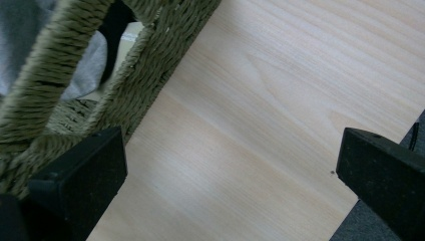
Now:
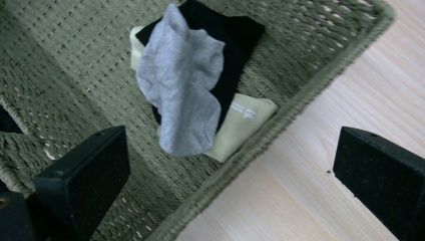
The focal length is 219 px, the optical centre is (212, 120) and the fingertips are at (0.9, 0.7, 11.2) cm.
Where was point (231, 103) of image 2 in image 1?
[122, 34]
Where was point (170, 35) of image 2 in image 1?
out of view
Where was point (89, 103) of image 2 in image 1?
out of view
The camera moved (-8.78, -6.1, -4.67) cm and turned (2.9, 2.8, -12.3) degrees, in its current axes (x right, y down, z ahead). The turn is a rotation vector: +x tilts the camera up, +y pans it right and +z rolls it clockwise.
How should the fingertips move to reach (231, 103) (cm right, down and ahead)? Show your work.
Same point in image 1: (122, 34)
Lens distortion: small
Without the rotation = (122, 34) rotated by (-2.9, -2.8, 12.3) degrees = (131, 27)
Shift in x = 131 − 231 = -100 px
Pixels from centre = 131 − 212 = -81 px
Depth = (focal length × move right − pixels from centre × move ahead) / shift = (219 × (-8.78) − (-81) × (-4.67)) / (-100) = (-1922.82 − 378.27) / (-100) = -2301.09 / (-100) = 23.0 cm
Right of the camera = (x − centre x) × depth / focal length = (231 − 212) × 23.0 / 219 = 2.0 cm
Down from the camera = (y − centre y) × depth / focal length = (103 − 120) × 23.0 / 219 = -1.8 cm
Offset = (right, down, depth) − fingertips = (2.0, -1.8, 23.0) − (0.9, 0.7, 11.2) = (1.1, -2.5, 11.8) cm
Would closing now pinch that exact spot? no
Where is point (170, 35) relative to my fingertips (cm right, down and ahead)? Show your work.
Same point in image 1: out of view, so can't triangulate
Depth ≈ 15.7 cm
Right of the camera = (x − centre x) × depth / focal length = (170 − 212) × 15.7 / 219 = -3.0 cm
Down from the camera = (y − centre y) × depth / focal length = (35 − 120) × 15.7 / 219 = -6.1 cm
Offset = (right, down, depth) − fingertips = (-3.0, -6.1, 15.7) − (0.9, 0.7, 11.2) = (-3.9, -6.8, 4.5) cm
Would closing now pinch that exact spot? no
